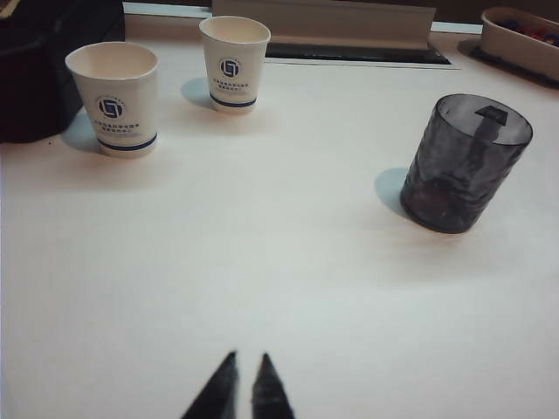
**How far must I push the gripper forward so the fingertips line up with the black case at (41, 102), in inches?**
11.9 inches

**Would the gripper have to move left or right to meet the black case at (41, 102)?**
left

